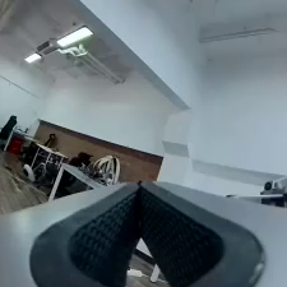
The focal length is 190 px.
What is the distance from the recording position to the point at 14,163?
4.513 meters

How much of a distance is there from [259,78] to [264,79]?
0.072 m

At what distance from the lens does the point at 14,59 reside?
5.343 metres

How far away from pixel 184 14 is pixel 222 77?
109.1 cm

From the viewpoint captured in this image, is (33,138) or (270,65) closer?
(270,65)

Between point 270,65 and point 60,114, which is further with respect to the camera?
point 60,114

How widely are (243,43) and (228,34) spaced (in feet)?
0.950

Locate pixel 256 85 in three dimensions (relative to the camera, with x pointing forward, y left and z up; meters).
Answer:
(2.343, -1.555, 0.703)

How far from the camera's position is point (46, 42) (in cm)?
355.2

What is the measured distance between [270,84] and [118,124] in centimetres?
281.8

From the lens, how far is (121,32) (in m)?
1.525

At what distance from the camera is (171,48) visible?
2.123 m

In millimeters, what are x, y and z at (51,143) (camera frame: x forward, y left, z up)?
(5257, 2591, -88)

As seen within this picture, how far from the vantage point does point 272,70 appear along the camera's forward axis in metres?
2.243

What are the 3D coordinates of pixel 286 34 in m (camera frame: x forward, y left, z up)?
(1.902, -1.884, 1.265)

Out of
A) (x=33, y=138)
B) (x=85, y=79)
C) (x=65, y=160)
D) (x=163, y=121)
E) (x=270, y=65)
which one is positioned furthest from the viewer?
(x=33, y=138)

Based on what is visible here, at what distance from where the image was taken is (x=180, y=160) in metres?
2.761

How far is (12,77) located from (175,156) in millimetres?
6003

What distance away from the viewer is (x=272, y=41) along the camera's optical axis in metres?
2.117

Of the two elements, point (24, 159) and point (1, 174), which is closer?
point (1, 174)

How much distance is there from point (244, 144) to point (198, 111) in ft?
2.627

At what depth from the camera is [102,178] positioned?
3012mm

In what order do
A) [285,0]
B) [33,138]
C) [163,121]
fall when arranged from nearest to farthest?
[285,0] → [163,121] → [33,138]
